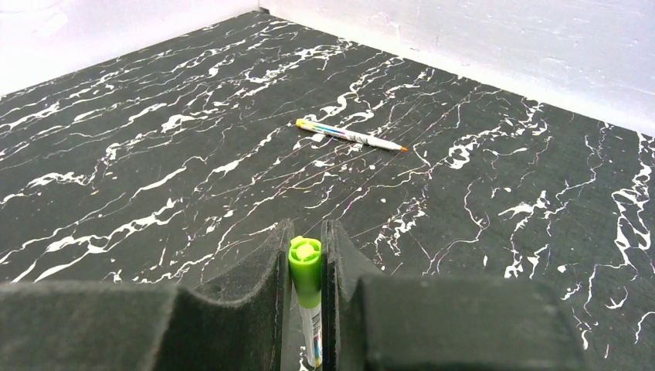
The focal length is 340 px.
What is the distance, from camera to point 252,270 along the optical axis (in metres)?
0.089

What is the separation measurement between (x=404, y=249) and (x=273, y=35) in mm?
504

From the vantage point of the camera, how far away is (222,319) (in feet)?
0.154

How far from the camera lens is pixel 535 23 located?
427 millimetres

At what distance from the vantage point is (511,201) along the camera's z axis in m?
0.318

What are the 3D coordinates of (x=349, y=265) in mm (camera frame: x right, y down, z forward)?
(6, 21, 91)

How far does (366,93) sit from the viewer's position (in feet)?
1.526

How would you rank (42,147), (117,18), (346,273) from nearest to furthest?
(346,273)
(42,147)
(117,18)

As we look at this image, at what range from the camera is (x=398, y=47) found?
22.24 inches

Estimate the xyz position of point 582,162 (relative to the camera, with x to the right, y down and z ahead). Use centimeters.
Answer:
(27.3, -2.8, 35.6)

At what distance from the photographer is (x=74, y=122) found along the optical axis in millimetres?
427

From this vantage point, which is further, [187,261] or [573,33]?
[573,33]

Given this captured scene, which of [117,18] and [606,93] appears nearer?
[606,93]

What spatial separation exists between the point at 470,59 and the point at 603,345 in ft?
1.355

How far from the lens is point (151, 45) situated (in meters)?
0.597

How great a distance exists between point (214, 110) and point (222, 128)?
0.047m

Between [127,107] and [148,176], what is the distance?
0.162m
